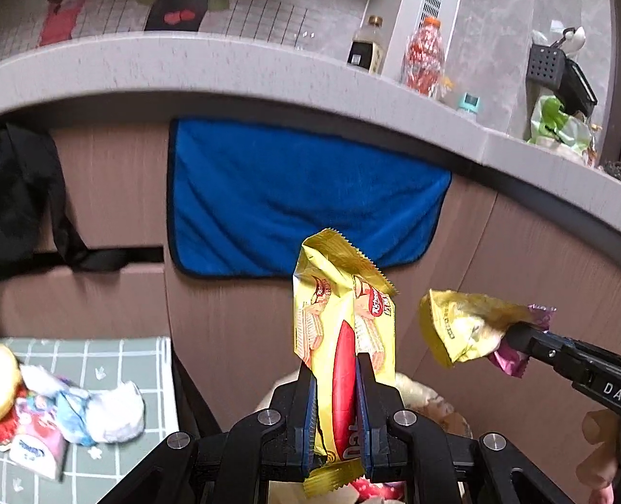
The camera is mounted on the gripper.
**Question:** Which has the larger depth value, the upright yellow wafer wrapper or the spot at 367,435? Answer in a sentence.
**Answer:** When the upright yellow wafer wrapper and the spot at 367,435 are compared by camera distance, the farther is the upright yellow wafer wrapper.

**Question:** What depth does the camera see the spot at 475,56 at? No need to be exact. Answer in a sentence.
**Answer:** The camera is separated from the spot at 475,56 by 23 inches.

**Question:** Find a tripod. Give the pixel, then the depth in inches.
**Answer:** I can't spot any tripod.

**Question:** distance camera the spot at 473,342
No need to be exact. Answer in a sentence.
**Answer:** The range from the camera to the spot at 473,342 is 6 inches.

